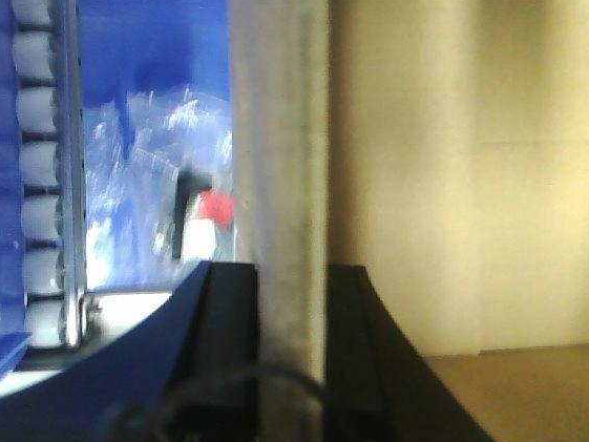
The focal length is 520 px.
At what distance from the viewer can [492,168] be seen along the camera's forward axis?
320mm

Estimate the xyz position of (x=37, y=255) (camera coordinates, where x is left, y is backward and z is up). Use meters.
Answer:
(0.180, -0.359, -0.024)

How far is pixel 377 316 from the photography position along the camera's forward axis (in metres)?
0.100

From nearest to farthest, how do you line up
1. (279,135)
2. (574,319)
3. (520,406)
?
(279,135) < (520,406) < (574,319)

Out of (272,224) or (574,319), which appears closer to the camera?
(272,224)

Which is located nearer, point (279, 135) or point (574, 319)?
point (279, 135)

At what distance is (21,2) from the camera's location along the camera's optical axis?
0.341 metres

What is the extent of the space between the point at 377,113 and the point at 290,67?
239 mm

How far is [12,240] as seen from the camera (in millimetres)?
336

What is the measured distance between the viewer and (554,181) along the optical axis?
0.327 metres

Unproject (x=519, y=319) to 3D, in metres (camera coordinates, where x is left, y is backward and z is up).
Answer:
(-0.140, -0.337, -0.061)

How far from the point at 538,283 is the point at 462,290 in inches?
1.98

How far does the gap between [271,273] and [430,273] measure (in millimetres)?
252

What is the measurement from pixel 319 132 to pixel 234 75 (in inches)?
2.41

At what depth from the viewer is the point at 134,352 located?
8.2 centimetres

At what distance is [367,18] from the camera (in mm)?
293

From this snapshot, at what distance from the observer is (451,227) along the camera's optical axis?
319mm
